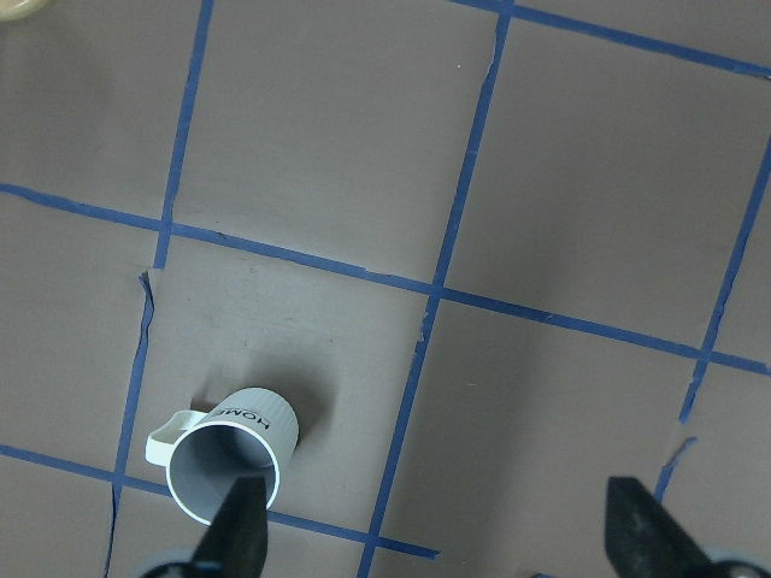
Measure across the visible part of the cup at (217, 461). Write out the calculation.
Actual size ~ 11.1 cm
Edge pixels: (166, 479), (298, 434)
Size in the image = sqrt((298 - 166)**2 + (479 - 434)**2) = 139 px
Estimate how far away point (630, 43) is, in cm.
46.2
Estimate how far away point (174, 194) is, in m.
0.488
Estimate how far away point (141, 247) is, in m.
0.494
